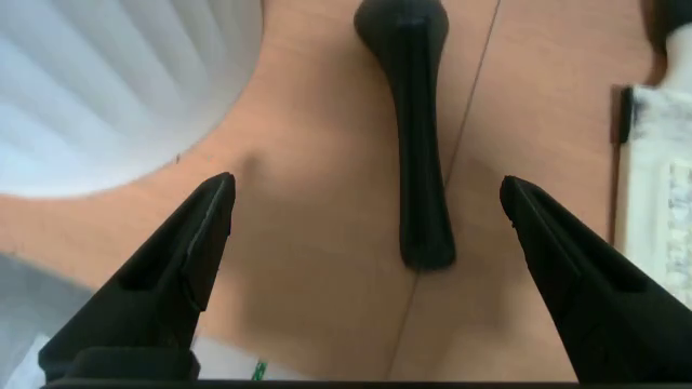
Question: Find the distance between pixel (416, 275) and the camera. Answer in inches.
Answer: 5.9 inches.

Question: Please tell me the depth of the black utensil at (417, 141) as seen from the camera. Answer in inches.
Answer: 6.3 inches.

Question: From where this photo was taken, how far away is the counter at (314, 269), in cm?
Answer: 15.0 centimeters.

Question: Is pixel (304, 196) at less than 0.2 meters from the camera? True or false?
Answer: True.

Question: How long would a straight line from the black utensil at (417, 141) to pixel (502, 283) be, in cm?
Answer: 7.1 centimeters.

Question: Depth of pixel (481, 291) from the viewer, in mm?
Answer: 148 millimeters.

